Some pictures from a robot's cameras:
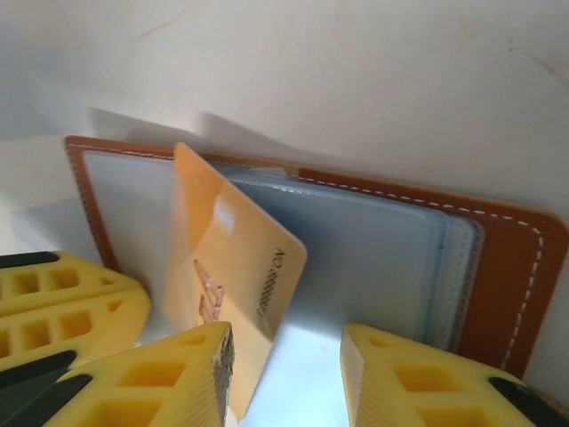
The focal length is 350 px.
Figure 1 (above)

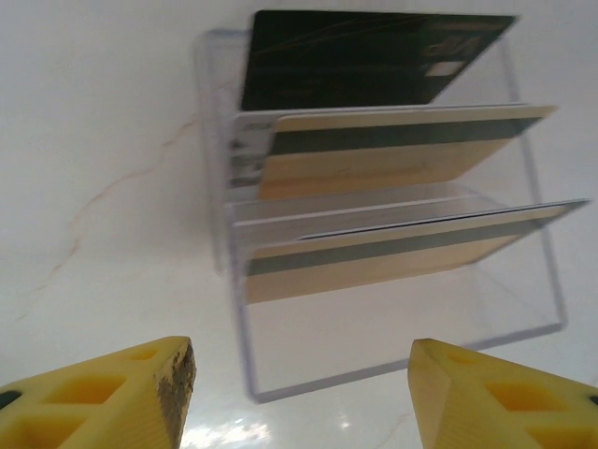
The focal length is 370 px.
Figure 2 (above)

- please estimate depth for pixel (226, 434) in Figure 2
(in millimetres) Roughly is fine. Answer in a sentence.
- The camera sees pixel (226, 434) in Figure 2 at a depth of 155 millimeters.
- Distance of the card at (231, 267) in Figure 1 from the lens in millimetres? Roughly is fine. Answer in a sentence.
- Measured from the camera, the card at (231, 267) in Figure 1 is 100 millimeters away.
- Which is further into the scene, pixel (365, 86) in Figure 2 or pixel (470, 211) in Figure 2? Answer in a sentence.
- Of pixel (365, 86) in Figure 2 and pixel (470, 211) in Figure 2, the camera is farther from pixel (470, 211) in Figure 2.
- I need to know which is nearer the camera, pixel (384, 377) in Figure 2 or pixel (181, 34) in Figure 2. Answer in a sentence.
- From the camera's viewpoint, the closer of pixel (384, 377) in Figure 2 and pixel (181, 34) in Figure 2 is pixel (181, 34) in Figure 2.
